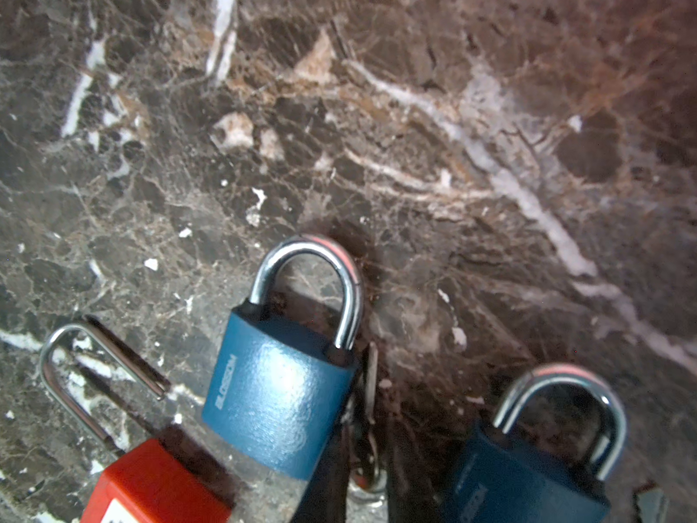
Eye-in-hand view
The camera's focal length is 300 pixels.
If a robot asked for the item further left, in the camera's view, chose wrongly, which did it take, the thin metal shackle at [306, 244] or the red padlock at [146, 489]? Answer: the thin metal shackle
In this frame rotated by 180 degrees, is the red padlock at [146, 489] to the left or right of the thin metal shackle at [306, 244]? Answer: right
